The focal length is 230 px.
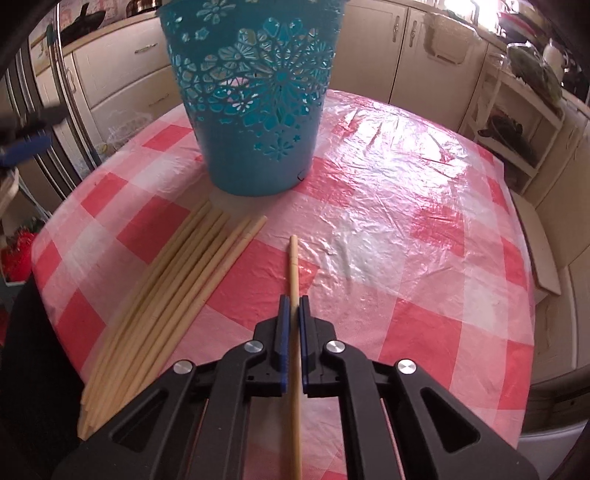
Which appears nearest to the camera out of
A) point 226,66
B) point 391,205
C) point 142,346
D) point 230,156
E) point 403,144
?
point 226,66

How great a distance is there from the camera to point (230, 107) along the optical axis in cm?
11.0

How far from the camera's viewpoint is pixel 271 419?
9.3 centimetres

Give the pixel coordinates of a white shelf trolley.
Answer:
(516,126)

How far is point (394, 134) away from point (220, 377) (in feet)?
1.014

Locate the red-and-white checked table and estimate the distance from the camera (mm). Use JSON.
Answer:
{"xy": [406, 229], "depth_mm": 165}

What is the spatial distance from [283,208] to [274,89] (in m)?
0.091

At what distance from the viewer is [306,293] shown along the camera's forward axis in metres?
0.135

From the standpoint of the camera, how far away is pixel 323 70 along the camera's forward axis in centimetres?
10.9

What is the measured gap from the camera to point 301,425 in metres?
0.090

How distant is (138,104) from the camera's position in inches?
29.93

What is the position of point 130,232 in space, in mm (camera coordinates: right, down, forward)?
(-139, -12, 156)

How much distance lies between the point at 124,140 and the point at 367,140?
2.874 feet

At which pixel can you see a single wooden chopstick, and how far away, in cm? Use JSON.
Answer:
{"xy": [294, 273], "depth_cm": 14.0}

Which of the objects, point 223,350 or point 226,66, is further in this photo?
point 223,350

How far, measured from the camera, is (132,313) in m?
0.118

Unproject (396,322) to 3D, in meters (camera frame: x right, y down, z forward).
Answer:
(0.062, 0.046, 0.124)

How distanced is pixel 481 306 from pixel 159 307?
0.227 meters

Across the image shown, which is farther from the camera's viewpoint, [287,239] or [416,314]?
[287,239]

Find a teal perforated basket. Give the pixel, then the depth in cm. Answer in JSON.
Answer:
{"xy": [251, 96], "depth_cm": 10.5}

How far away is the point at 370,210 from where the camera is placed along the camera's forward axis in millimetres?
175
